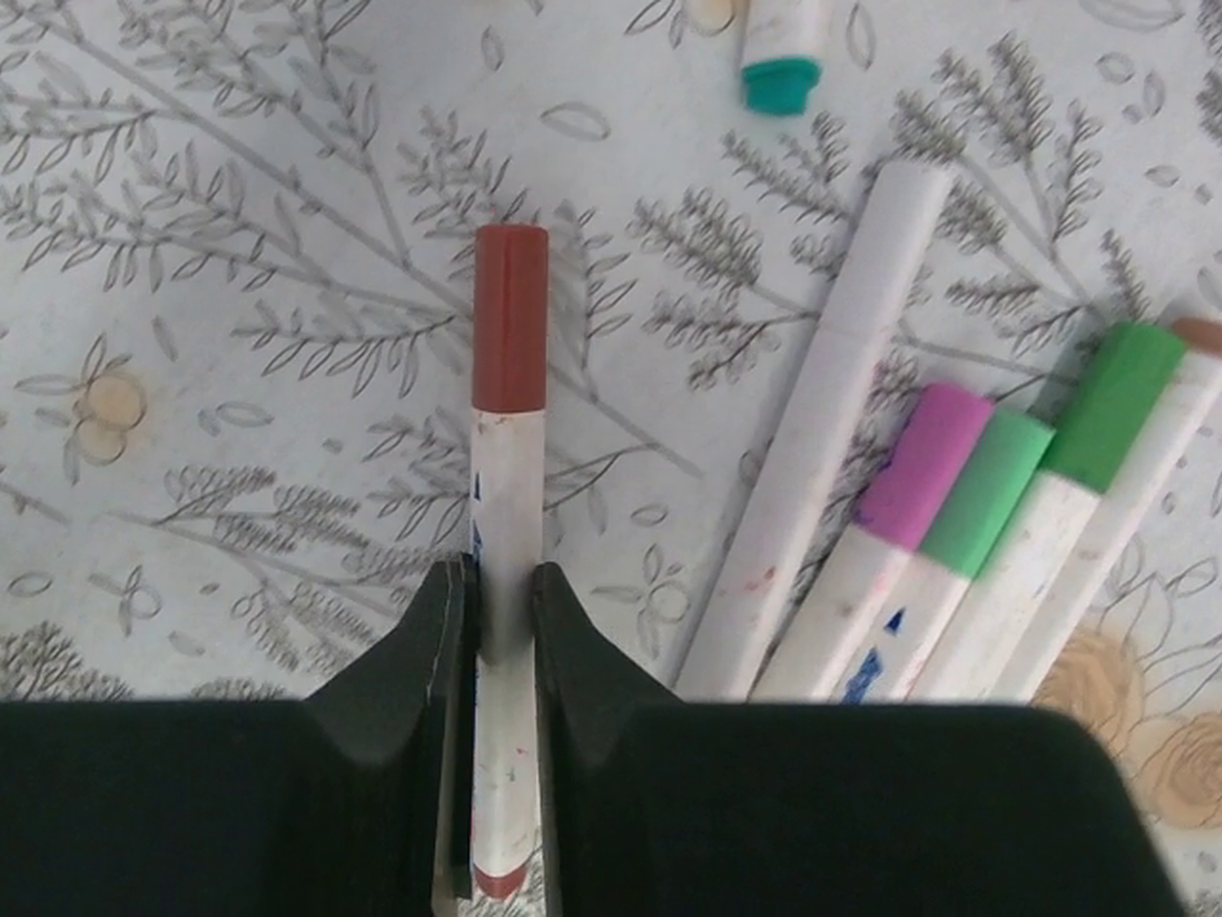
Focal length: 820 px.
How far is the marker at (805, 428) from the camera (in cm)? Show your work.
True span ≈ 1.2 cm
Edge pixels: (781, 419), (848, 446)
Span in the image = √((848 - 781)² + (446 - 419)²) = 72 px
Depth = focal length × true span / span in the image = 820 × 1.2 / 72 = 13.7 cm
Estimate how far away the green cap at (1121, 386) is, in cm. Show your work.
True span ≈ 3.0 cm
Edge pixels: (1069, 478), (1155, 327)
Span in the image = √((1155 - 1069)² + (478 - 327)²) = 174 px
Depth = focal length × true span / span in the image = 820 × 3.0 / 174 = 14.1 cm
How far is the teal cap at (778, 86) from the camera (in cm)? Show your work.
True span ≈ 1.1 cm
Edge pixels: (745, 86), (814, 86)
Span in the image = 814 - 745 = 69 px
Depth = focal length × true span / span in the image = 820 × 1.1 / 69 = 13.1 cm
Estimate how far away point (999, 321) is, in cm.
15.1
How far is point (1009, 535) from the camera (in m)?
0.148
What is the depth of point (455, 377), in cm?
14.5
